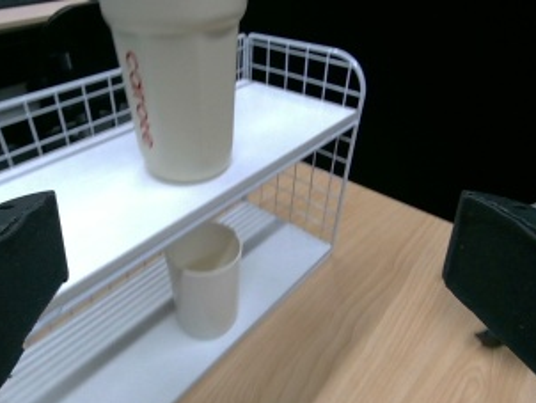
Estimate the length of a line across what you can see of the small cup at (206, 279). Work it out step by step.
Physical span: about 6.1 cm
Opposite edges: (173, 286), (239, 274)
Span in the image = sqrt((239 - 173)^2 + (286 - 274)^2) = 67 px
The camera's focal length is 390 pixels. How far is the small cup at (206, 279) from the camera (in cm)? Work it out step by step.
Distance from the camera = focal length * physical span / span in the image = 390 * 6.1 / 67 = 35.5 cm
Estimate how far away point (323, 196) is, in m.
0.612
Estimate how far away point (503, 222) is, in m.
0.075
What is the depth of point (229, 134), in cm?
27.9
